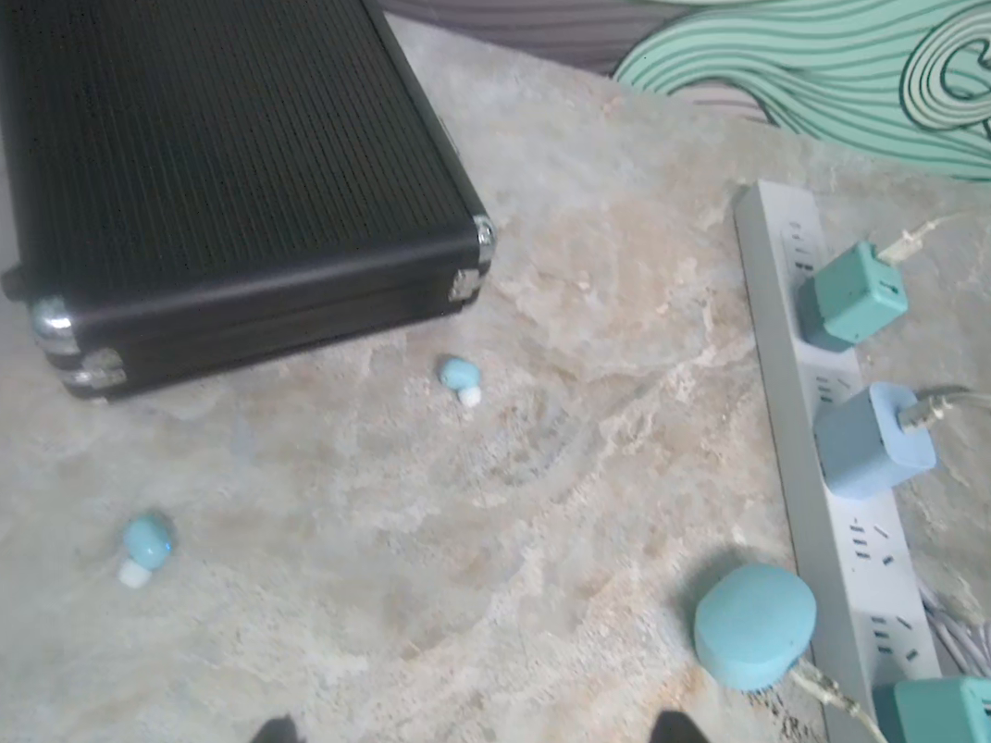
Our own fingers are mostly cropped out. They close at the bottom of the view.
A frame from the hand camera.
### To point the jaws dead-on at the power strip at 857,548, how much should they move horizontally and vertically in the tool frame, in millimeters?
193 to the right; 123 down

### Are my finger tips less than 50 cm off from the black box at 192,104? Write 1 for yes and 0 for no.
1

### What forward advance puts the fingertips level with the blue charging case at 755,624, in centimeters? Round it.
14

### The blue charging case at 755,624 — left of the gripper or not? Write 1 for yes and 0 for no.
0

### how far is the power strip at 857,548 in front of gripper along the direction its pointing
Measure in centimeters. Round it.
18

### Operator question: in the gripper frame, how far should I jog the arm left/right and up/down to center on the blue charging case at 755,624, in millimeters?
127 to the right; 129 down

